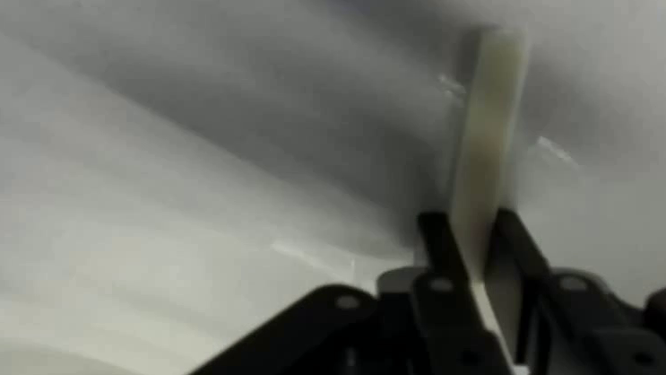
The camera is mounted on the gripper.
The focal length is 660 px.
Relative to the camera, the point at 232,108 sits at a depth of 0.15 m.
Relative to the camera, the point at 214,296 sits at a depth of 0.20 m.
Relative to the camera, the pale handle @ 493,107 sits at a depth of 0.14 m.
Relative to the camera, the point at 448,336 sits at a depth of 0.10 m.
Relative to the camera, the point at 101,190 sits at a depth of 0.17 m.
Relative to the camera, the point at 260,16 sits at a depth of 0.13 m.
